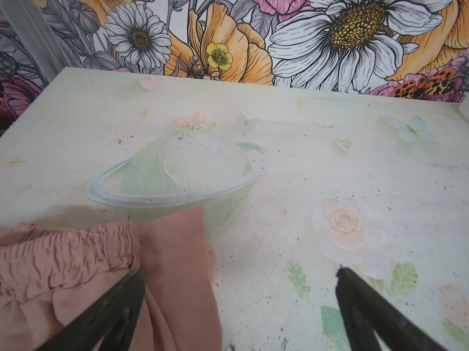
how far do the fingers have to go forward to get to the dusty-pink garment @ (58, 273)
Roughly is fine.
5 cm.
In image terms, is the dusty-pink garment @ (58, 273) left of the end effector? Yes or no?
Yes.
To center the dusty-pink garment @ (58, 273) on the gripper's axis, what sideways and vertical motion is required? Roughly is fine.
Left by 15 cm, down by 6 cm.
